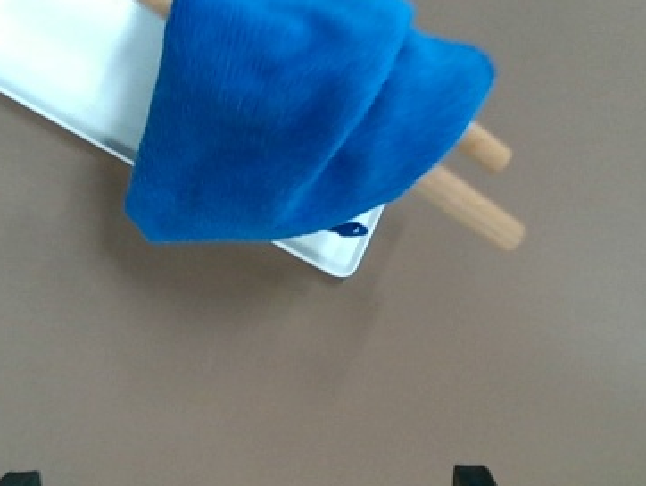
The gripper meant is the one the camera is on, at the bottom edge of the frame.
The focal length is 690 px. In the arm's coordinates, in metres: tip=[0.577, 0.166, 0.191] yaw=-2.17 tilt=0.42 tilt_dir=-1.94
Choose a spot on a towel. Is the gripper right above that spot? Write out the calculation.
Towel: pixel (302, 106)
Spot straight below the gripper: (119, 349)
Gap right in the image: about 0.040 m
Gap up in the image: about 0.100 m
Image right, in the arm's axes = (cos(yaw), sin(yaw)) = (cos(-2.17), sin(-2.17)) = (-0.564, -0.826)
Image up, in the arm's axes = (-sin(yaw), cos(yaw)) = (0.826, -0.564)
Move = gap right * image right + gap up * image up = 0.040 * (-0.564, -0.826) + 0.100 * (0.826, -0.564) = (0.060, -0.089) m
Goal = tip + move = (0.577, 0.166) + (0.060, -0.089) = (0.637, 0.077) m
Distance to move = sqrt(0.060^2 + (-0.089)^2) = 0.107 m
Lined up (within 0.02 m)? 0.107 >= 0.02, so no
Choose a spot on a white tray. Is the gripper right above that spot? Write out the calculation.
White tray: pixel (41, 25)
Spot straight below the gripper: (119, 349)
Gap right in the image: about -0.034 m
Gap up in the image: about 0.157 m
Image right, in the arm's axes = (cos(yaw), sin(yaw)) = (cos(-2.17), sin(-2.17)) = (-0.564, -0.826)
Image up, in the arm's axes = (-sin(yaw), cos(yaw)) = (0.826, -0.564)
Move = gap right * image right + gap up * image up = -0.034 * (-0.564, -0.826) + 0.157 * (0.826, -0.564) = (0.149, -0.060) m
Goal = tip + move = (0.577, 0.166) + (0.149, -0.060) = (0.726, 0.106) m
Distance to move = sqrt(0.149^2 + (-0.060)^2) = 0.161 m
Lined up (within 0.02 m)? 0.161 >= 0.02, so no
